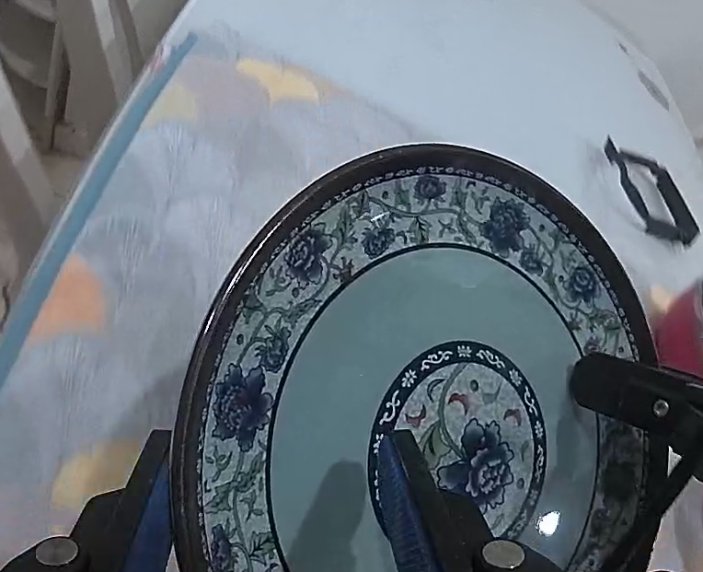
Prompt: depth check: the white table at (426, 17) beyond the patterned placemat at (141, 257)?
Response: yes

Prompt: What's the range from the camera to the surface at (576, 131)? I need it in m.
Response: 0.55 m

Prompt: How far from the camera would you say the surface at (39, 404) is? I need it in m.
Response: 0.18 m

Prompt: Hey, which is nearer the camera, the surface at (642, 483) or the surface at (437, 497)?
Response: the surface at (437, 497)

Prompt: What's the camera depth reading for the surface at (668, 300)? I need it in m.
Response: 0.46 m

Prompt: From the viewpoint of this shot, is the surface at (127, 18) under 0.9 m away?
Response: yes

